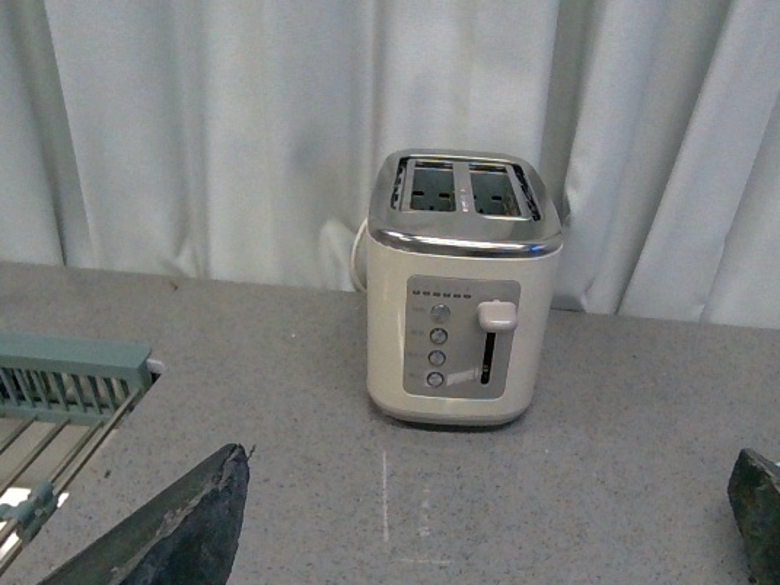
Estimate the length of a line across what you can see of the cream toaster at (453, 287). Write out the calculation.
Real span ≈ 14.2 cm
Edges: (368, 287), (551, 287)
Span in pixels = 551 − 368 = 183 px
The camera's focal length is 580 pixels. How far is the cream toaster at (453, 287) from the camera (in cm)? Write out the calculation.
Depth = focal length × real span ÷ span in pixels = 580 × 14.2 ÷ 183 = 45.0 cm
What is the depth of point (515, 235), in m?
0.43
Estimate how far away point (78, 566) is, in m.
0.07
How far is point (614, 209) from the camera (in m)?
0.65
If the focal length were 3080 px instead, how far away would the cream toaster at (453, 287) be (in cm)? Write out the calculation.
Depth = focal length × real span ÷ span in pixels = 3080 × 14.2 ÷ 183 = 239.0 cm
